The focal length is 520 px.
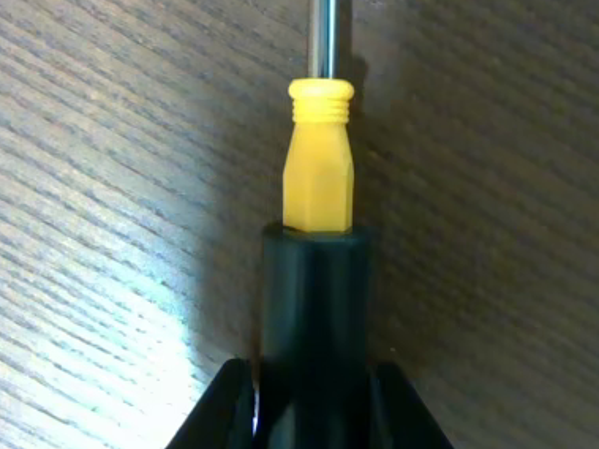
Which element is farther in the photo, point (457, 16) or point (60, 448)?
point (60, 448)

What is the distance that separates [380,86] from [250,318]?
0.05 m

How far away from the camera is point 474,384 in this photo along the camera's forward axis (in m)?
0.10

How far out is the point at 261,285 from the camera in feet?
0.32

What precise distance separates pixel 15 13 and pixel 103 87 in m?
0.02

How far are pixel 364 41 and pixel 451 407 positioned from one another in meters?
0.07

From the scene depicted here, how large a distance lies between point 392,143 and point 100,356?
0.07 m

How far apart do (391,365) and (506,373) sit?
2.4cm

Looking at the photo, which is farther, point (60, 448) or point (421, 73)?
point (60, 448)

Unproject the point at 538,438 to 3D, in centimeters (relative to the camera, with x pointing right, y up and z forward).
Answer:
(4.6, -4.1, 9.7)

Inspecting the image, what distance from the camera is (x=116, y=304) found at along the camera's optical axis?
0.10 meters

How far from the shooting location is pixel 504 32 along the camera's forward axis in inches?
3.28

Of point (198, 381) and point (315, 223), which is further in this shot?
point (198, 381)

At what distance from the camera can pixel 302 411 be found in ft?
0.27

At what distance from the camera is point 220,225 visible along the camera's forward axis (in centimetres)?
9.6

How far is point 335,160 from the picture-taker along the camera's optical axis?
0.267ft

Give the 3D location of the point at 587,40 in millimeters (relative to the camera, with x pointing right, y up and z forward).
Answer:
(48, 31, 82)

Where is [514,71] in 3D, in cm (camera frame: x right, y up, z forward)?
(3.6, 2.6, 8.5)

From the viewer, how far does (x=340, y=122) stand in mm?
83

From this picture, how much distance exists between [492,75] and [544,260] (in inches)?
1.34

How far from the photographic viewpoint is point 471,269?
92 millimetres
